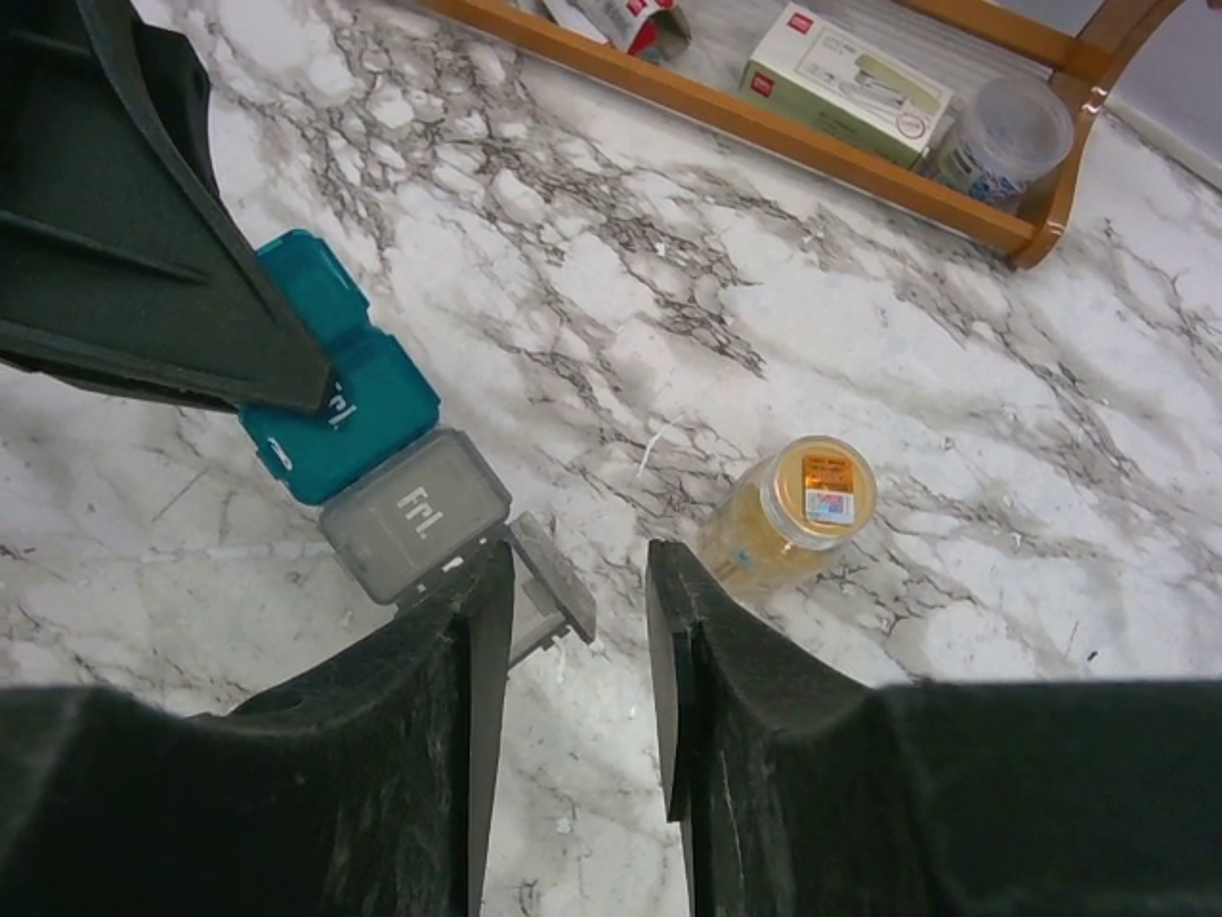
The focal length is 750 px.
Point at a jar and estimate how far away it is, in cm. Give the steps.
Pixel: (791, 514)
Opposite edges: (745, 474), (832, 561)
Size in pixels = sqrt((832 - 745)^2 + (561 - 474)^2) = 123 px
Actual size: about 4.6 cm
Distance from the camera = focal length * actual size / size in pixels = 750 * 4.6 / 123 = 28.0 cm
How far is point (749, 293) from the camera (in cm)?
40.8
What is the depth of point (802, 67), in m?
0.419
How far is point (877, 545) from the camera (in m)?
0.365
